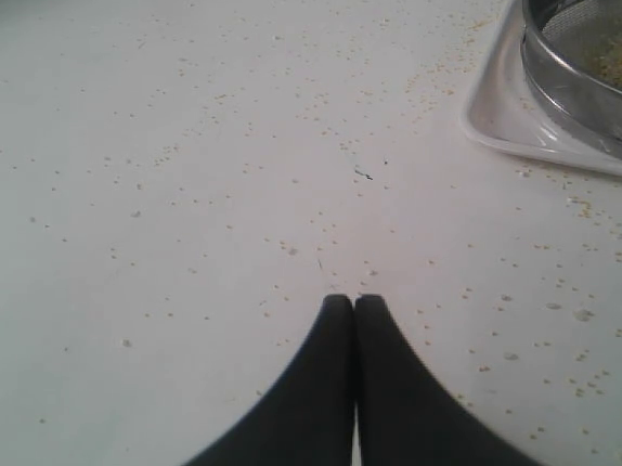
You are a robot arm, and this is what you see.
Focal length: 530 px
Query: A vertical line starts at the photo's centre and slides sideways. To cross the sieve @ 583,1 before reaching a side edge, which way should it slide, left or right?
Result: right
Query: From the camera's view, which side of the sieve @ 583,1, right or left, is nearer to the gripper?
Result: left
